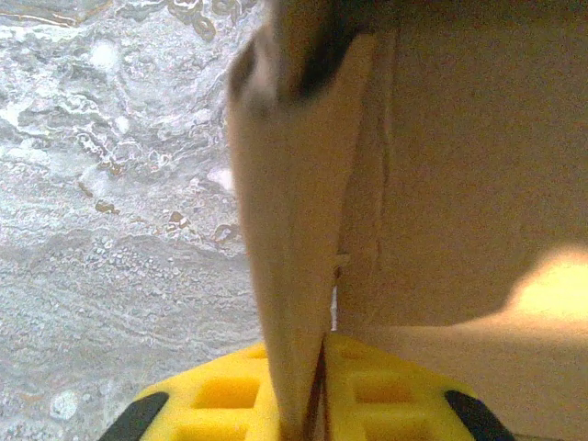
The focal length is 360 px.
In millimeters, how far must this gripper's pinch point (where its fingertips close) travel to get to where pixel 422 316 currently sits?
76

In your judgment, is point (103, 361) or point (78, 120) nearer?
point (103, 361)

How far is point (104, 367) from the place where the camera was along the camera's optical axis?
143mm

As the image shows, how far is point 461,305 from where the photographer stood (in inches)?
5.87

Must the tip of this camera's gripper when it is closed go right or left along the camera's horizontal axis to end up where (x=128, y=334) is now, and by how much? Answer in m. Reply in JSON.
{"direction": "left", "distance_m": 0.071}

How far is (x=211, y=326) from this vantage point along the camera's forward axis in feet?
0.488

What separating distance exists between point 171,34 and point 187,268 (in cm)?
13.5

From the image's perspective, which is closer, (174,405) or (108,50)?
(174,405)

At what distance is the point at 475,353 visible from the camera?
14.7 centimetres

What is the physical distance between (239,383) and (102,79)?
18.6 centimetres

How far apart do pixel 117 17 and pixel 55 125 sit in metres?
0.075

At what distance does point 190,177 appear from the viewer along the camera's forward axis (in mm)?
171

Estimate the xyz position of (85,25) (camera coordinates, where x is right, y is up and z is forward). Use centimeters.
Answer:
(-12.1, 11.1, 20.2)

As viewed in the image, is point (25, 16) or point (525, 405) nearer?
point (525, 405)

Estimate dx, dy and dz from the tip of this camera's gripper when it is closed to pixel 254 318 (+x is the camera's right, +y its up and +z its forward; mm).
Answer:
(-20, -5, 57)

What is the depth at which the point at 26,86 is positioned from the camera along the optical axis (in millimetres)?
188

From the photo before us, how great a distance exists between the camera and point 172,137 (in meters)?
0.178

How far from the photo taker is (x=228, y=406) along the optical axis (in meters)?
0.069

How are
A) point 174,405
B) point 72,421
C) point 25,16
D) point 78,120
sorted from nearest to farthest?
point 174,405 → point 72,421 → point 78,120 → point 25,16

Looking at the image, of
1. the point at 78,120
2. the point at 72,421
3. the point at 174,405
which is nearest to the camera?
the point at 174,405

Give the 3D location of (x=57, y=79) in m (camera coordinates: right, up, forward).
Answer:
(-0.128, 0.075, 0.190)

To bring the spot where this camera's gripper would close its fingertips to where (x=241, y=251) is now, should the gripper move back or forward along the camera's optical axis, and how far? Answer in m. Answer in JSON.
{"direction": "forward", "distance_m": 0.067}

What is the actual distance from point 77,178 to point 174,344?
0.093 metres

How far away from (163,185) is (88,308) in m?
0.062

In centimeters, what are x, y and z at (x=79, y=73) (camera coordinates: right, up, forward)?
(-11.7, 7.9, 19.1)

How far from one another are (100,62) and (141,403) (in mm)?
195

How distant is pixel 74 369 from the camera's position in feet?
0.469
